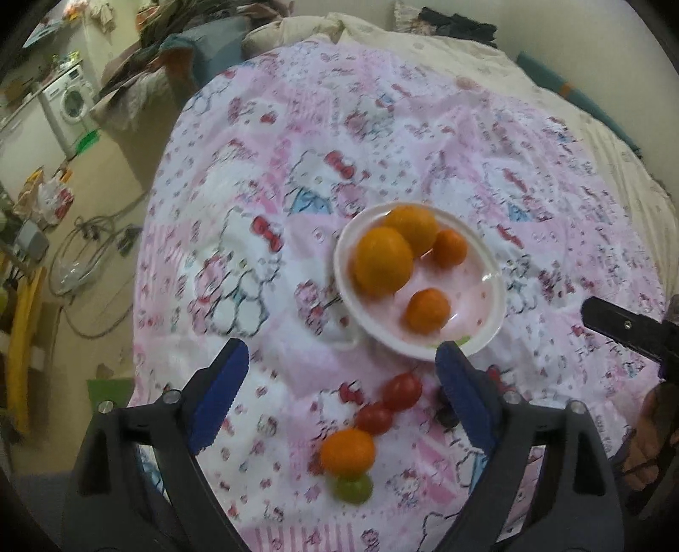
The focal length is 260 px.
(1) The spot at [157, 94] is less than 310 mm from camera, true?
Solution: No
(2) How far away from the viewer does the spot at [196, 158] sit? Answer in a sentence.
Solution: The distance between the lens and the spot at [196, 158] is 315 mm.
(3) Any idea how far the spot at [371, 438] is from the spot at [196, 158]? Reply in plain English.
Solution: Straight-line distance, the spot at [371, 438] to the spot at [196, 158]: 405 mm.
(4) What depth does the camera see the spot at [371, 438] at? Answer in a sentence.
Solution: The depth at the spot at [371, 438] is 175 mm.
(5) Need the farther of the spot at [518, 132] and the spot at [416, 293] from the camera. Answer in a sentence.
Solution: Depth comparison of the spot at [518, 132] and the spot at [416, 293]: the farther is the spot at [518, 132].
